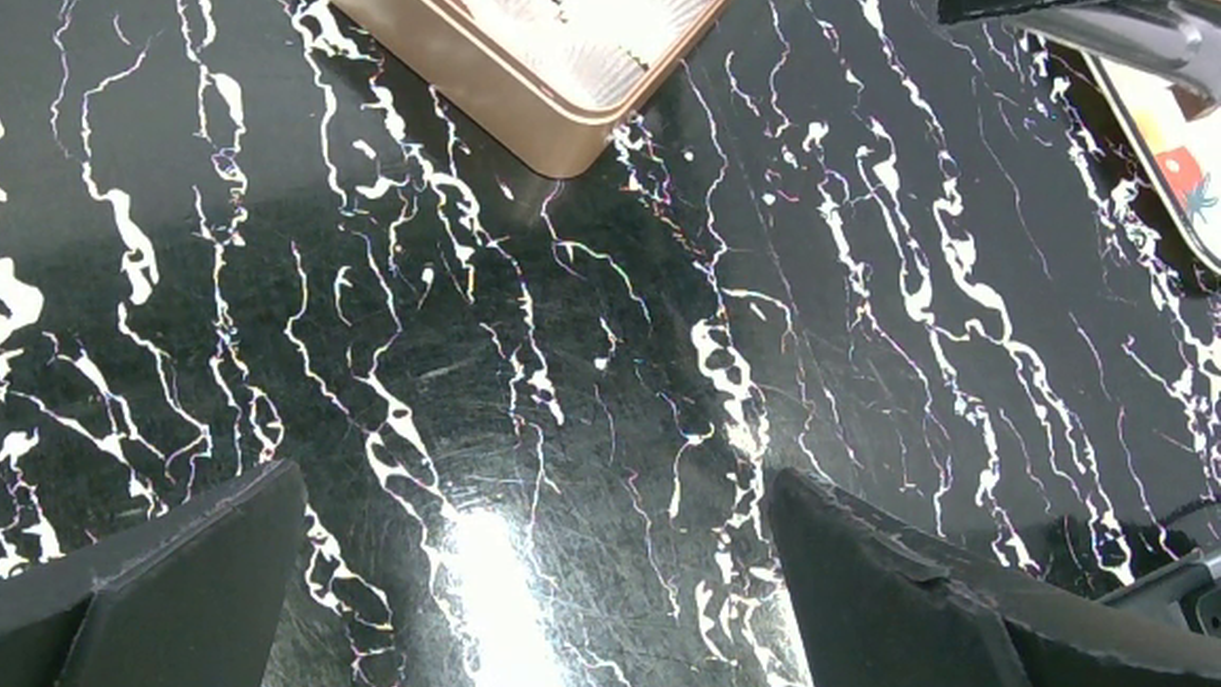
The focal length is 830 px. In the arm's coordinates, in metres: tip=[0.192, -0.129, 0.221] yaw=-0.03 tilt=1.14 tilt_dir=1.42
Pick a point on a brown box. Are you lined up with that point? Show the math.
Brown box: pixel (556, 134)
Where the gripper would land if lowered vertically: (415, 554)
Offset right in the picture ≈ 0.049 m
Offset up in the picture ≈ 0.185 m
Picture right, in the arm's axes = (cos(yaw), sin(yaw)) = (cos(-0.03), sin(-0.03)) = (1.000, -0.030)
Picture up, in the arm's axes = (-sin(yaw), cos(yaw)) = (0.030, 1.000)
Move = offset right × picture right + offset up × picture up = 0.049 × (1.000, -0.030) + 0.185 × (0.030, 1.000) = (0.055, 0.184) m
Goal = tip + move = (0.192, -0.129) + (0.055, 0.184) = (0.247, 0.055) m
Distance to move = √(0.055² + 0.184²) = 0.192 m
Lined up (within 0.02 m)? 0.192 ≥ 0.02, so no
